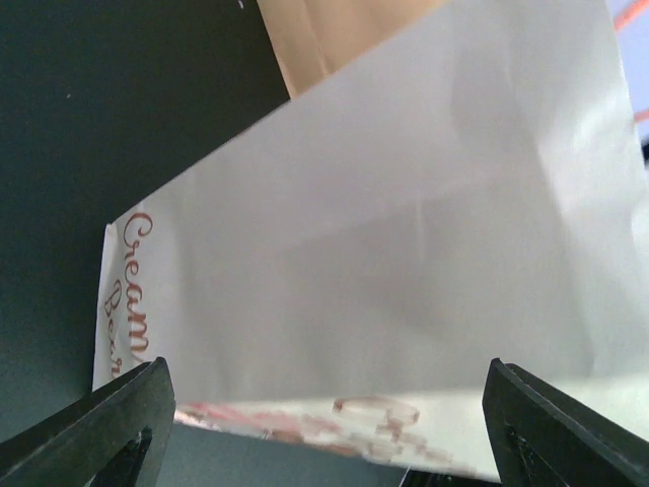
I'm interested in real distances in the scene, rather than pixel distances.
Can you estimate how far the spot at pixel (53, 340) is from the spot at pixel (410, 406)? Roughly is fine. 8 inches
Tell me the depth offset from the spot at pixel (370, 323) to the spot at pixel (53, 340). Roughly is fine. 3 inches
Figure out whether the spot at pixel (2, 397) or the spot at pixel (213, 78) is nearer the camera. The spot at pixel (2, 397)
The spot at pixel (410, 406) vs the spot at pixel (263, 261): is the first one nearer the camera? Yes
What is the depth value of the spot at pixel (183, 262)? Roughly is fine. 7 inches
